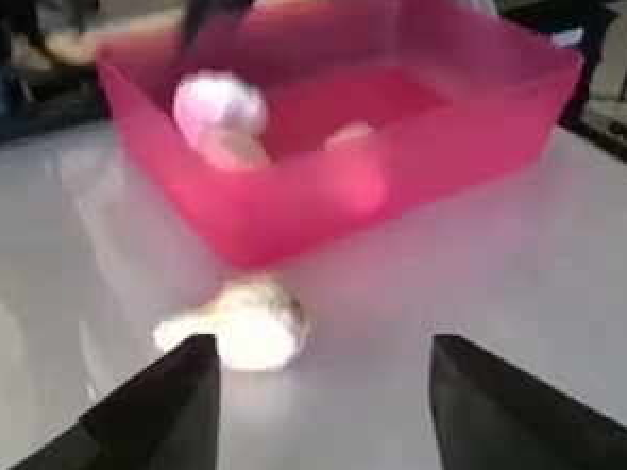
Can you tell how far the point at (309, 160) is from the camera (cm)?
32.9cm, roughly.
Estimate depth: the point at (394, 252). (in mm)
I'd say 378mm.
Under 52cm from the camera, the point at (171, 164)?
yes
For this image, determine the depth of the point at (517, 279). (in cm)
It's 36.5cm away.
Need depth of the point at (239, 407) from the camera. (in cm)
That's 29.0cm.
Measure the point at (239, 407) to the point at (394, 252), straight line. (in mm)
That's roughly 132mm.
